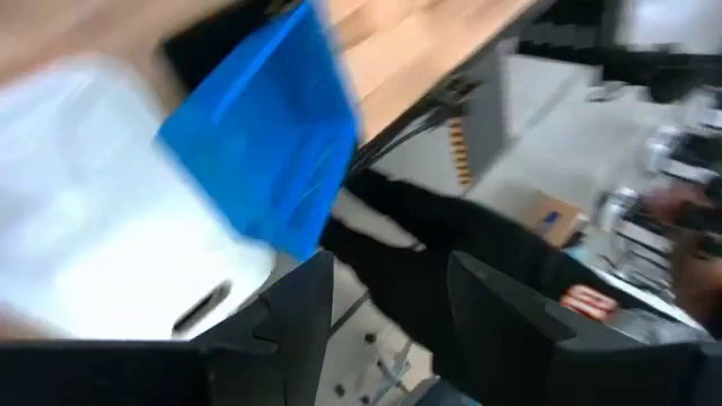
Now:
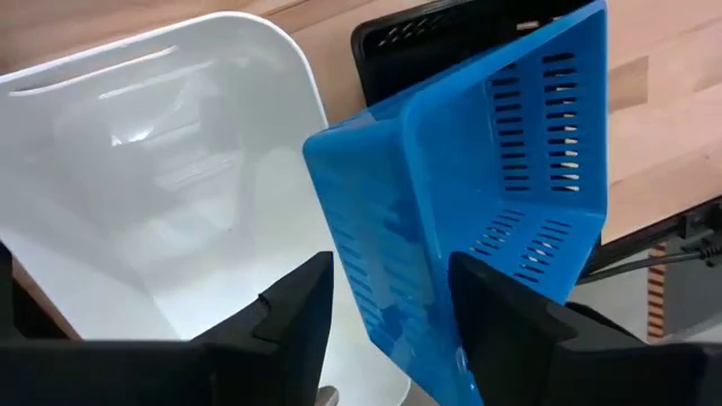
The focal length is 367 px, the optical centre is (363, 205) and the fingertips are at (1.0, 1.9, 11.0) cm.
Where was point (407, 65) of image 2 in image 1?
[208, 51]
